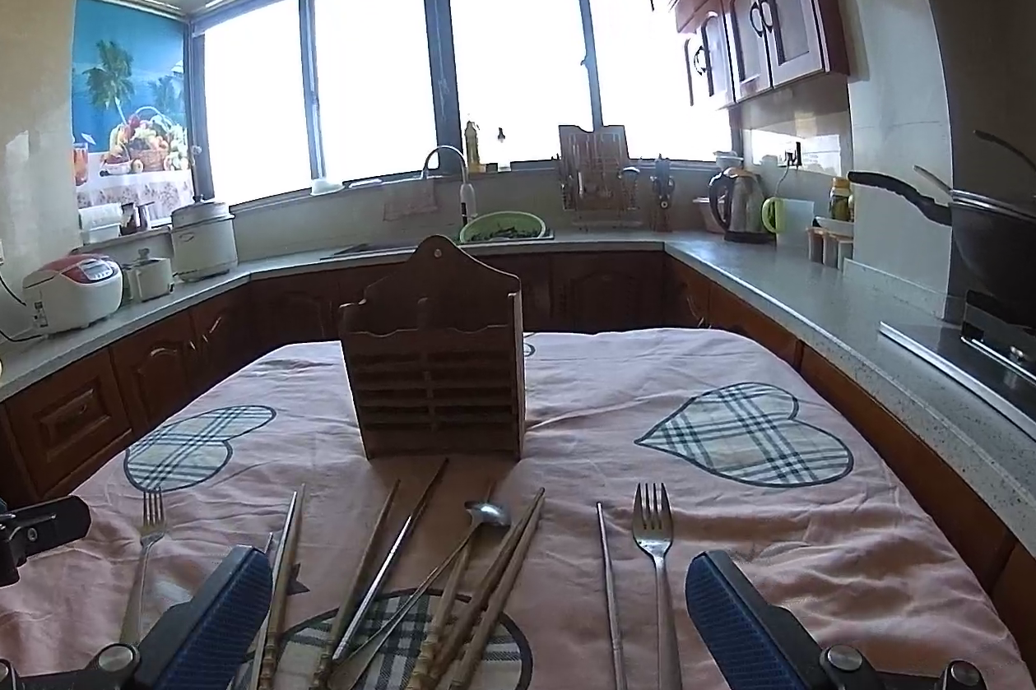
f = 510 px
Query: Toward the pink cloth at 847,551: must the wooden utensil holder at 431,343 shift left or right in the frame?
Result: right
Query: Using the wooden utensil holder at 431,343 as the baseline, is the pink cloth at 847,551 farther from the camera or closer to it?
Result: closer
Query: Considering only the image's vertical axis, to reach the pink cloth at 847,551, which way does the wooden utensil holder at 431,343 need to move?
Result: down
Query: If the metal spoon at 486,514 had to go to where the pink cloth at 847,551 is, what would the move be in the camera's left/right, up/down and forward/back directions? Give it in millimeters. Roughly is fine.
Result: right: 230 mm / down: 19 mm / back: 92 mm
